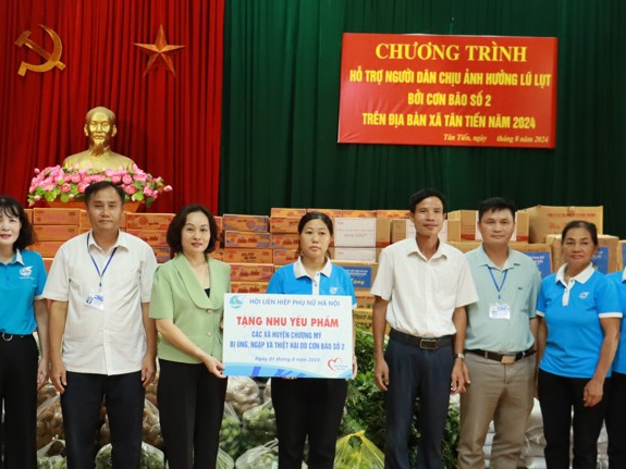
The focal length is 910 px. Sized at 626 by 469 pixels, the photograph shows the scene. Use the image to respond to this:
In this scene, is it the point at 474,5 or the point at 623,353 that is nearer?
the point at 623,353

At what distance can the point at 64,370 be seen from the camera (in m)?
3.50

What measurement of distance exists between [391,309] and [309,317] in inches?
15.2

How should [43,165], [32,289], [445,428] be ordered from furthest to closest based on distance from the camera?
[43,165]
[445,428]
[32,289]

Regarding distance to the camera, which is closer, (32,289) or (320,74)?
(32,289)

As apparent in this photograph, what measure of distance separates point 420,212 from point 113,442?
154cm

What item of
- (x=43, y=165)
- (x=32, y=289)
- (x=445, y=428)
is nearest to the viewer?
(x=32, y=289)

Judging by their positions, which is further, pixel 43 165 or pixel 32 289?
pixel 43 165

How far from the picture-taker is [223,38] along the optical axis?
9.10 metres

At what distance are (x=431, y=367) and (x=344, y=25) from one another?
6056mm

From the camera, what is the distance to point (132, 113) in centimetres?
894

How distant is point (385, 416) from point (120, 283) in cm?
130

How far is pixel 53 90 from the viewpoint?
8.84 metres

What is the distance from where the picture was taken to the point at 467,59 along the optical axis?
30.2ft

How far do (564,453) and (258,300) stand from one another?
145 centimetres

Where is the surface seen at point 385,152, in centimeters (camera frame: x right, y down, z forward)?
(72, -81, 926)

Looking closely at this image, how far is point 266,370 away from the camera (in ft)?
11.6

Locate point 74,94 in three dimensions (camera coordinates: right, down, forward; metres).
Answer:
(-2.34, -1.38, 8.87)

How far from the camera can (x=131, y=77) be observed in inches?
352

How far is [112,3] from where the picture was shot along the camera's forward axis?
8899 mm

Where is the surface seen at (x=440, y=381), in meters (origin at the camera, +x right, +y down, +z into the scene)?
(0.51, 0.59, 3.72)

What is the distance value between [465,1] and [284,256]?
3479 millimetres

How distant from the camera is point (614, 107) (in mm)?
9479
